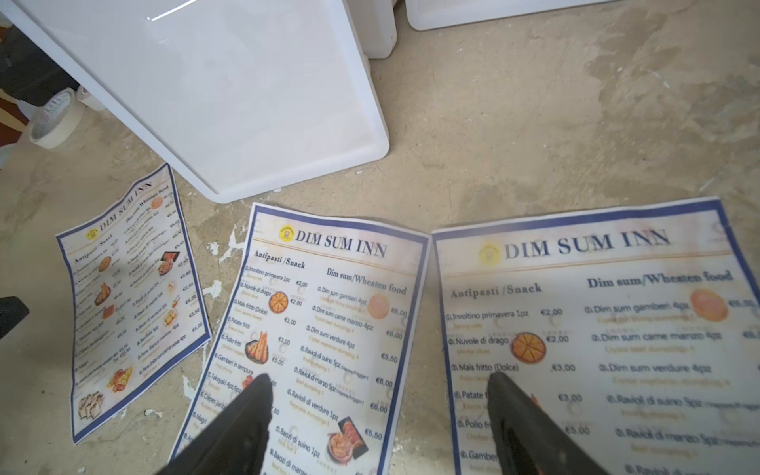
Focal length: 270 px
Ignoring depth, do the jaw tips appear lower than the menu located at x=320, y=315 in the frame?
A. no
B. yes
B
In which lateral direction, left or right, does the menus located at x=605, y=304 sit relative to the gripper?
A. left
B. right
B
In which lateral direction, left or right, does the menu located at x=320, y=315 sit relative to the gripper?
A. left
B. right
A
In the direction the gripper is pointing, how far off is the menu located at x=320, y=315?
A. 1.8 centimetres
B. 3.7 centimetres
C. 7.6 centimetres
C
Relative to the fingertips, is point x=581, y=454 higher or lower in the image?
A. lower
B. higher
A
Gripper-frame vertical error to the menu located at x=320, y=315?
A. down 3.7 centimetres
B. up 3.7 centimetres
A
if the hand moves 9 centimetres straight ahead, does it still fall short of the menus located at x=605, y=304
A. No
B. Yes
A
